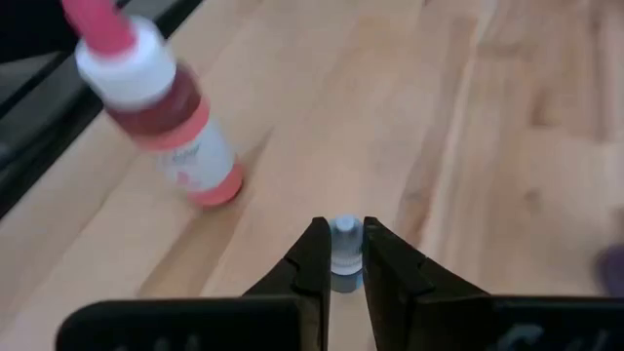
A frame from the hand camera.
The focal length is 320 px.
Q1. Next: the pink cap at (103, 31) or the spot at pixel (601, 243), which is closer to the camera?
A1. pink cap at (103, 31)

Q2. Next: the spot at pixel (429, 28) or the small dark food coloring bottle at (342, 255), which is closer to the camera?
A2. small dark food coloring bottle at (342, 255)

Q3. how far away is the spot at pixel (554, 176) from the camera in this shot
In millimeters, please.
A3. 173

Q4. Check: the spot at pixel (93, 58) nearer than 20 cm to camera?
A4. yep

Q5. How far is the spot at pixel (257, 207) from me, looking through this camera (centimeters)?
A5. 17.5

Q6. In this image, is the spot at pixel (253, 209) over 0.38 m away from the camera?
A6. nope

